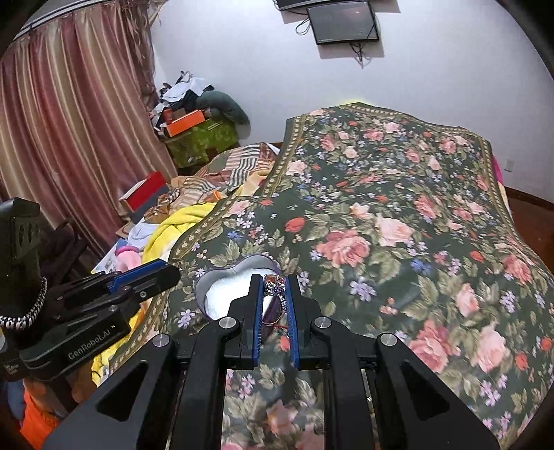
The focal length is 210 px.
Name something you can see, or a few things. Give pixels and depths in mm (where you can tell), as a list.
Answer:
- beaded bracelet (273, 289)
- floral bedspread (399, 214): 264 mm
- heart-shaped purple tin (222, 289): 235 mm
- curtain (69, 120)

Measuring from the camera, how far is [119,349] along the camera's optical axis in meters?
0.253

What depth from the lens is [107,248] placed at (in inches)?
51.59

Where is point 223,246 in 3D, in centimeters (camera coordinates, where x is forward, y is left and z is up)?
(31.0, 6.9, -2.5)

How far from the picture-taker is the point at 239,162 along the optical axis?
41.00 inches

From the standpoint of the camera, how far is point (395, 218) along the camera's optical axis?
0.259m

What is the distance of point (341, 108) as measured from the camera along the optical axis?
0.624m

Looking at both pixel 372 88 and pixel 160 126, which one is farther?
pixel 160 126

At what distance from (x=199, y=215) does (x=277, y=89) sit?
4.142 ft

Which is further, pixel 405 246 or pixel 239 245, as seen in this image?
pixel 239 245

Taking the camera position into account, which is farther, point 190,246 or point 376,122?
point 376,122

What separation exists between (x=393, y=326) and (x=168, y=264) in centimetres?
21.5

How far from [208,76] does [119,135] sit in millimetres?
870

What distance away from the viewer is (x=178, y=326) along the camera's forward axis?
22.1 centimetres

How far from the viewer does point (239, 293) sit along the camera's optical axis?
0.225 meters

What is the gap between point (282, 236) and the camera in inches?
11.42

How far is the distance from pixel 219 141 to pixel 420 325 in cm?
164.7

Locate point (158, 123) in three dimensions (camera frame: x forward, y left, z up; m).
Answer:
(1.424, 0.913, 0.860)
